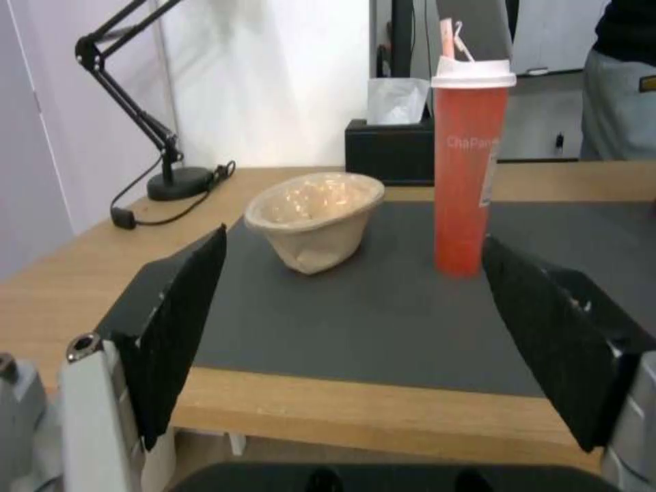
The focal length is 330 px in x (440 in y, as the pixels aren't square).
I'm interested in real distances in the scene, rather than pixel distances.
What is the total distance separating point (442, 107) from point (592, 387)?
1.065 ft

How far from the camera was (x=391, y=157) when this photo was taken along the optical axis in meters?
0.69

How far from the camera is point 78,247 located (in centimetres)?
56.2

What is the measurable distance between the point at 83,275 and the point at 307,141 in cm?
55.8

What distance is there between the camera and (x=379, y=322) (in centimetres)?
35.0

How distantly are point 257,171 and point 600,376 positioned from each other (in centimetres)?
86.7

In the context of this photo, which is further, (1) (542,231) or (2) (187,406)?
(1) (542,231)

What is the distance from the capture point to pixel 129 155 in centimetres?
93.6

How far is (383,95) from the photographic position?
70.5 centimetres

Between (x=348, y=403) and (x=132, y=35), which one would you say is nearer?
(x=348, y=403)

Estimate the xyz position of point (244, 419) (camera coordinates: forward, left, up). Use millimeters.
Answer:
(278, 69, -111)

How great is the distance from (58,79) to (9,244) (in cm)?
35.8

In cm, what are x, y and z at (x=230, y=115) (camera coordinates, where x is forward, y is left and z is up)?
(89.4, 25.8, 26.3)

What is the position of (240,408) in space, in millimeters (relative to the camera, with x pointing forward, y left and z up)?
(276, 71, -104)

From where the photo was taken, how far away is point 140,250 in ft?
1.76

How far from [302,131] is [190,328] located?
2.670 ft

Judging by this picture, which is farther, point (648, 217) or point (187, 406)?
point (648, 217)

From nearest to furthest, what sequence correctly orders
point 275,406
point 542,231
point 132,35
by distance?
1. point 275,406
2. point 542,231
3. point 132,35

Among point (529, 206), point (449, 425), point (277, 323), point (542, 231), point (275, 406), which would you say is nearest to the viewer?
point (449, 425)

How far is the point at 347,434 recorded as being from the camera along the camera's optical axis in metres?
0.26

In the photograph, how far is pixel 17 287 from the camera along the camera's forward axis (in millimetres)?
466

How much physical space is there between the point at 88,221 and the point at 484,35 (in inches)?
72.58

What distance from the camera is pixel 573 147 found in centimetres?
261.7
